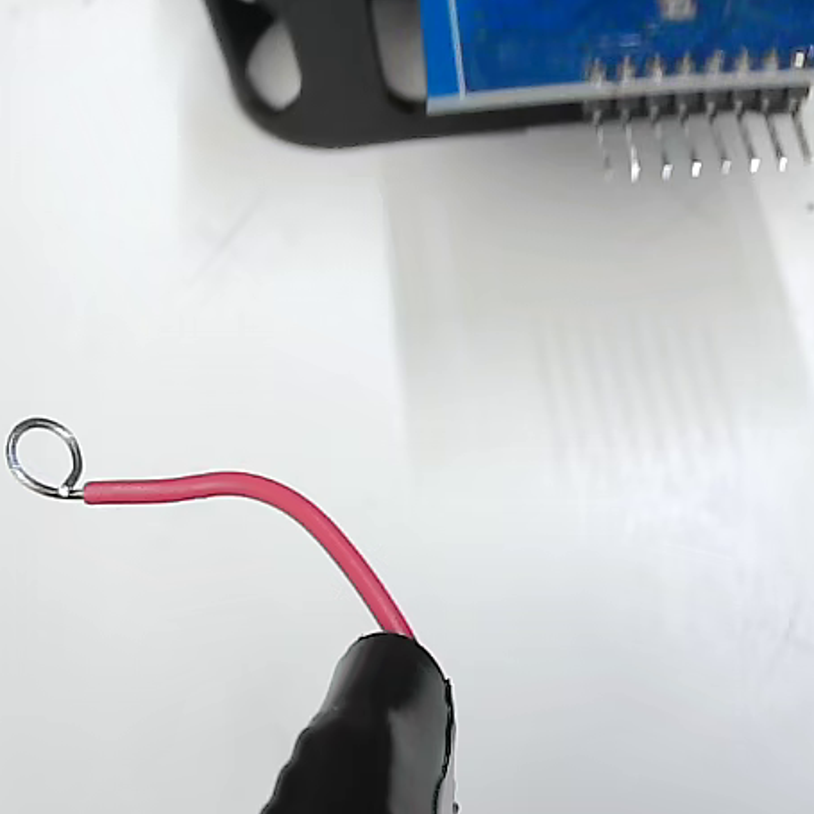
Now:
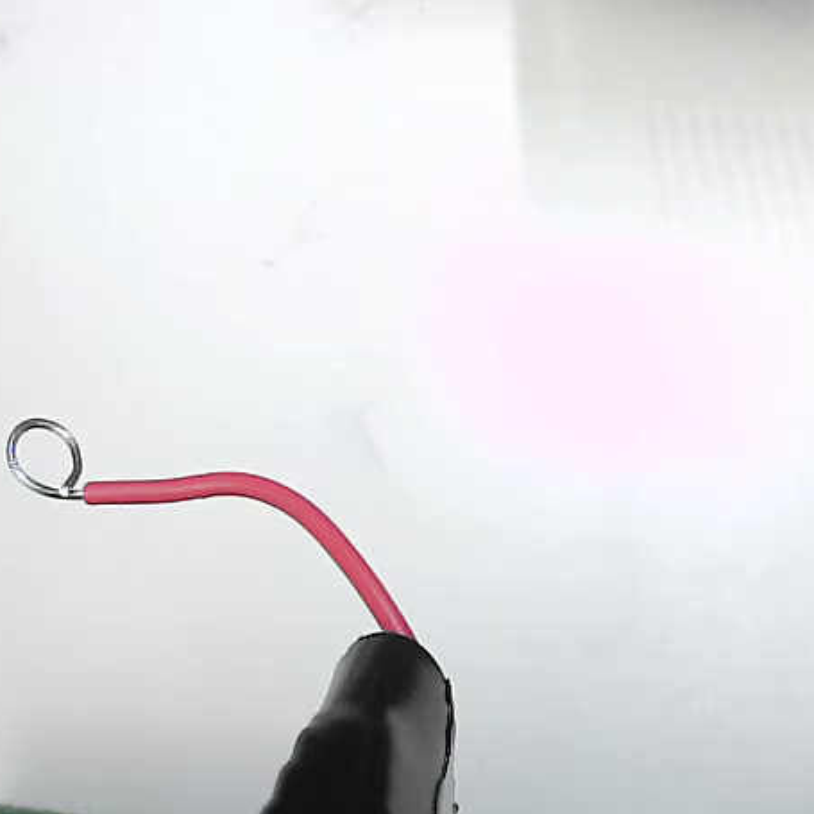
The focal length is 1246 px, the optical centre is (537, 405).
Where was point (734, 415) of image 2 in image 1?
[651, 678]
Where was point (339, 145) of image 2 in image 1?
[203, 398]
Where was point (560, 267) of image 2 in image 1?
[450, 526]
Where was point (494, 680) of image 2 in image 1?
out of view
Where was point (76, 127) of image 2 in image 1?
out of view
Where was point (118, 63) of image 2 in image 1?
out of view
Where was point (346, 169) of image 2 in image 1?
[213, 426]
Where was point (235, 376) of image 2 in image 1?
[124, 676]
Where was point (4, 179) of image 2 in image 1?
out of view
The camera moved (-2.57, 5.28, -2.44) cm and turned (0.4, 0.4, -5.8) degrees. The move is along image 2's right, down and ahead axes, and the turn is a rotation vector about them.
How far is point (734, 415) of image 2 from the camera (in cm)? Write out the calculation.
Same point in image 1: (651, 678)
Lens distortion: too large to triangulate
Estimated depth ≈ 25.2 cm
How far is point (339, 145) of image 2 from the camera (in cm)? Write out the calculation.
Same point in image 1: (203, 398)
Lens distortion: too large to triangulate
Estimated depth ≈ 27.5 cm
